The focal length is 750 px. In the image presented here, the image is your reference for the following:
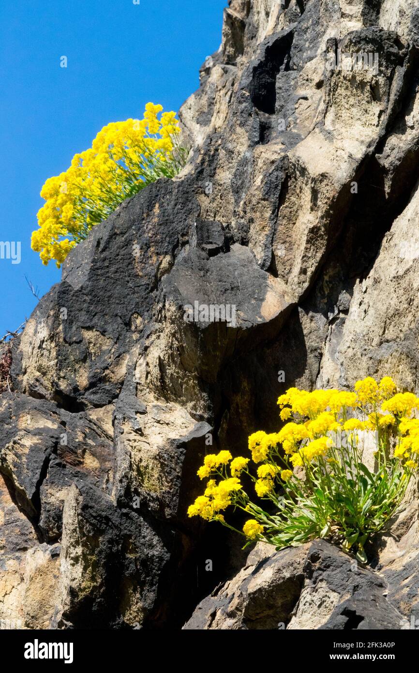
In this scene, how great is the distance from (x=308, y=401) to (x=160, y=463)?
179 centimetres

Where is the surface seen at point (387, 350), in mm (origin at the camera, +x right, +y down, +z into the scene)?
(1649, 132, 6965)

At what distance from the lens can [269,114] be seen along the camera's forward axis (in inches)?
377

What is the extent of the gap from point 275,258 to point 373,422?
104 inches

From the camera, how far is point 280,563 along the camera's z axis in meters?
6.18

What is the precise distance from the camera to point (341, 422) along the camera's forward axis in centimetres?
702

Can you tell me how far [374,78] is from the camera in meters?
8.03

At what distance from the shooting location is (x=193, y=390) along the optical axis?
7.79 meters

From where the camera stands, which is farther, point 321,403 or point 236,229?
point 236,229

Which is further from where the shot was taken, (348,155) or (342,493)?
(348,155)

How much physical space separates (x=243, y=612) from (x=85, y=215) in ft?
21.4

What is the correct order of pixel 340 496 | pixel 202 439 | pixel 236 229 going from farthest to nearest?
pixel 236 229, pixel 202 439, pixel 340 496

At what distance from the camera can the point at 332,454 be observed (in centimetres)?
653

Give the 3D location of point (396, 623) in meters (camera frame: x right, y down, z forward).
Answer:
(1.29, 1.98, 5.18)

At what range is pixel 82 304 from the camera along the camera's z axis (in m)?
8.95

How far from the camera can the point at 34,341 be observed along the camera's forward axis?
9.25 metres

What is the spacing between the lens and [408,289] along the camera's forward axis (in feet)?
22.8

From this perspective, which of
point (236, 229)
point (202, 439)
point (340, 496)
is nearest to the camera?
point (340, 496)

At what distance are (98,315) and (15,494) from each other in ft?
7.50

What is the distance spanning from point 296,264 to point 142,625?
402cm

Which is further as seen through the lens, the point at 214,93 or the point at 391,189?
the point at 214,93

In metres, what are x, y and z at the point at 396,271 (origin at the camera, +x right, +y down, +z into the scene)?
(1.79, -0.62, 7.19)

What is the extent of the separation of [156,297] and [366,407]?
2675 mm
